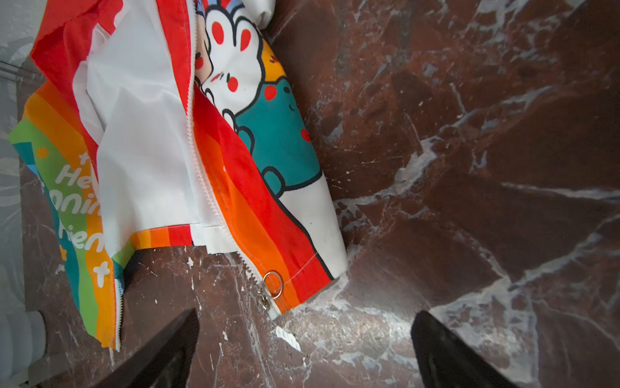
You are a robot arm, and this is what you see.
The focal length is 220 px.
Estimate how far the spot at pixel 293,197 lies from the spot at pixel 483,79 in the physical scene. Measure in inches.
approx. 5.2 inches
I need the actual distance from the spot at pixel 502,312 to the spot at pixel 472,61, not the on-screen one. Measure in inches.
approx. 5.4 inches
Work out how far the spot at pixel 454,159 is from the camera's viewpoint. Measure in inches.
approx. 5.3 inches
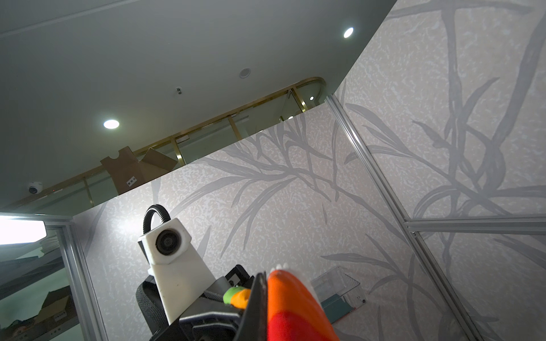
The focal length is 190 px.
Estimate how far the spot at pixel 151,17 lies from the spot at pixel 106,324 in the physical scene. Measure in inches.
approx. 62.1 inches
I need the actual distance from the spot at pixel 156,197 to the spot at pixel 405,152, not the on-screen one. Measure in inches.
approx. 33.1 inches
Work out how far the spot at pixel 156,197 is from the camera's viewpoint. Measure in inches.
approx. 26.0 inches
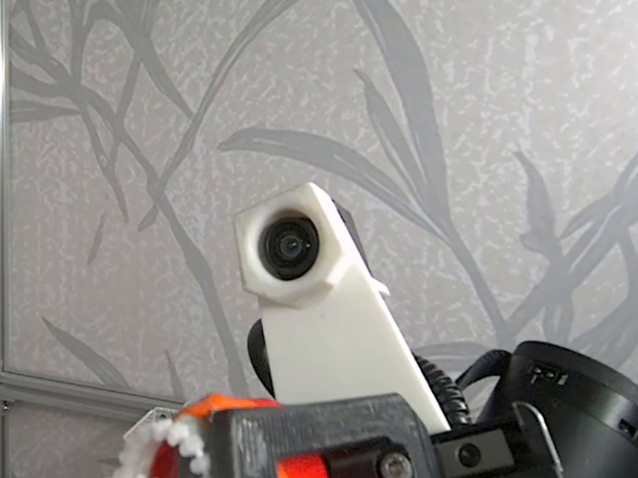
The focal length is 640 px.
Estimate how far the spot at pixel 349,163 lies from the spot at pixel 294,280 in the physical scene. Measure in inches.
approx. 21.9 inches
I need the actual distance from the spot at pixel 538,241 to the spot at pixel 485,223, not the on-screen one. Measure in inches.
approx. 2.0 inches
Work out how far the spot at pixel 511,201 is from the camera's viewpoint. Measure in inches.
approx. 29.0 inches
